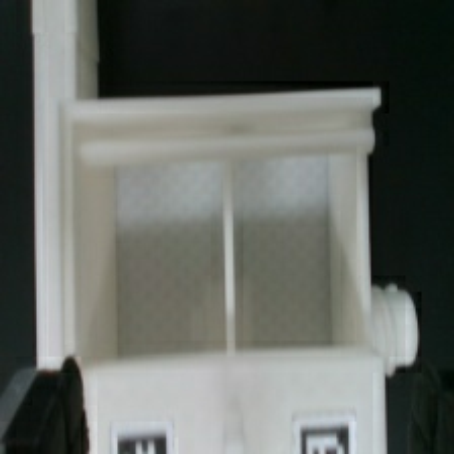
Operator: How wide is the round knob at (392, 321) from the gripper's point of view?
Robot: around 0.024 m
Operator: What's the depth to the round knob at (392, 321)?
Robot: around 0.152 m
